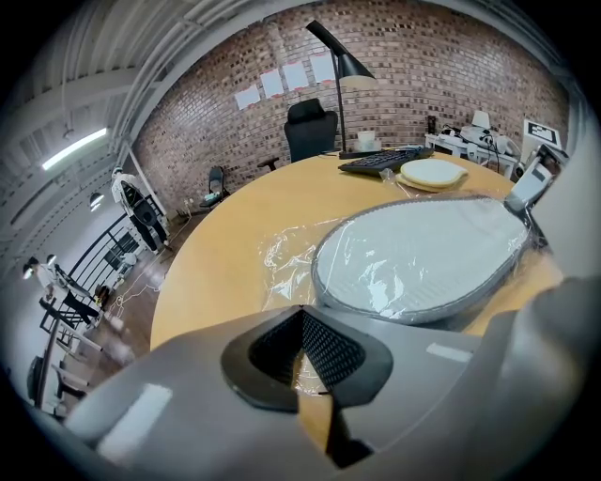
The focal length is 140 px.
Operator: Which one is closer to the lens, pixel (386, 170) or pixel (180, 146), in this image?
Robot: Pixel (386, 170)
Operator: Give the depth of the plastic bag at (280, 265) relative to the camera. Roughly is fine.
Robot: 16 centimeters
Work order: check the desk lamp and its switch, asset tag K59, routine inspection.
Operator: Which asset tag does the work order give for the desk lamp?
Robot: The desk lamp's asset tag is K59.
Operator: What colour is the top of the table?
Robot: The tabletop is a yellowish-orange colour.
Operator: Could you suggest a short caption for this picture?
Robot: A fisheye view of a table in a loft-style room with a brick wall, with a few people off to the left.
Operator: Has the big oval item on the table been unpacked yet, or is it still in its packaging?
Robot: Still in clear plastic
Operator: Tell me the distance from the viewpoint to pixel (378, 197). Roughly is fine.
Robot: 22 centimeters
